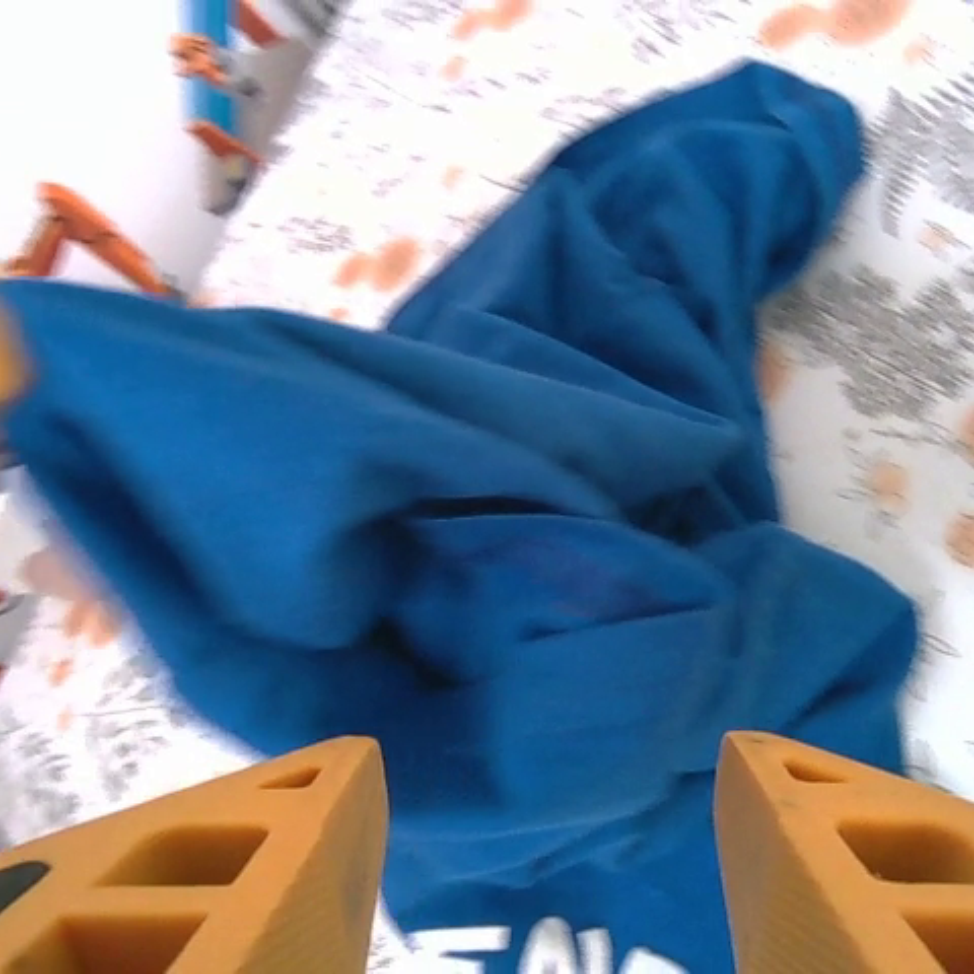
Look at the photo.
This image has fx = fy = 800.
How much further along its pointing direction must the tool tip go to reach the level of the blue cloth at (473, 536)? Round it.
0.06 meters

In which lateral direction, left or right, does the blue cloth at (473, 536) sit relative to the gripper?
left

